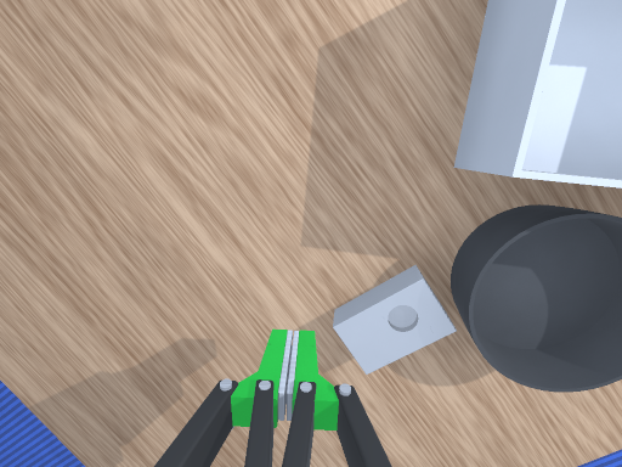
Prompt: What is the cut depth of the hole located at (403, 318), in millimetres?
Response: 5 millimetres

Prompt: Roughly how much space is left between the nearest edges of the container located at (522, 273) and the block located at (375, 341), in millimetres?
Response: 6 millimetres

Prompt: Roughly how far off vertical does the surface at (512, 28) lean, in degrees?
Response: 0°

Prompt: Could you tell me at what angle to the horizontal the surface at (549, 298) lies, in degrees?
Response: 0°

